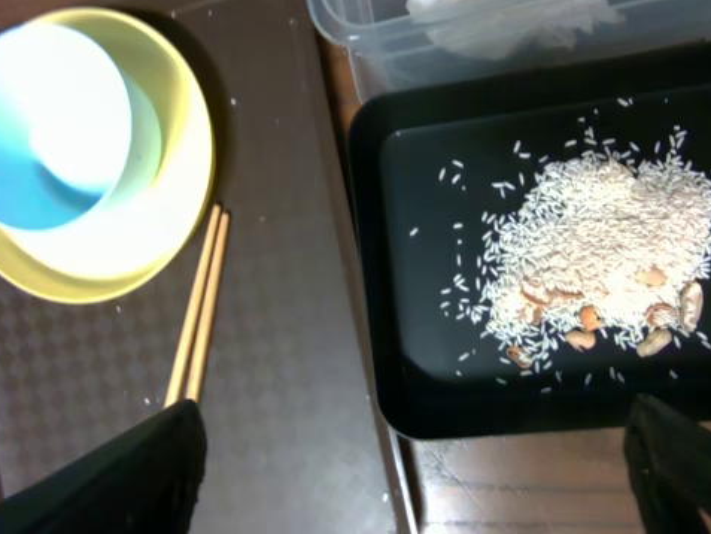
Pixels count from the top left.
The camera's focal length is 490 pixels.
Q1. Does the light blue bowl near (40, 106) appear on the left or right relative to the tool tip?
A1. left

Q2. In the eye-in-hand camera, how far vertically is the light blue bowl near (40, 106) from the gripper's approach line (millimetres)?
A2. 34 mm up

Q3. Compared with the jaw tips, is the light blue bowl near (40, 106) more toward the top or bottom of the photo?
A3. top

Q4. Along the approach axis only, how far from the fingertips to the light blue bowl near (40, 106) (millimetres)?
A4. around 255 mm

